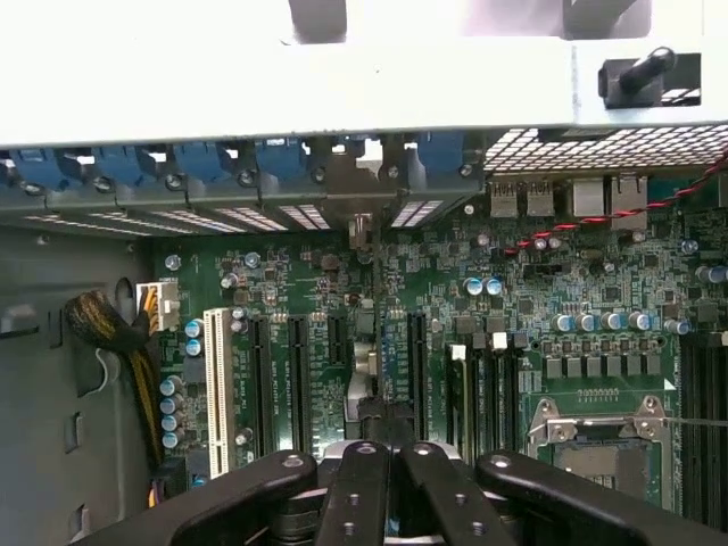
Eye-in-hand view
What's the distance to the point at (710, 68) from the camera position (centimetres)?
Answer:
8.4 centimetres
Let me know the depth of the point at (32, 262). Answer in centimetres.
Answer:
15.7 centimetres
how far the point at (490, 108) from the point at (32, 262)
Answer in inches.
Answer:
6.3 inches
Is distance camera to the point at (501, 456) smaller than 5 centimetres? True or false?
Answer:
false
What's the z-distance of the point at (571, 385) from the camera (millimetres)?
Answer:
234 millimetres
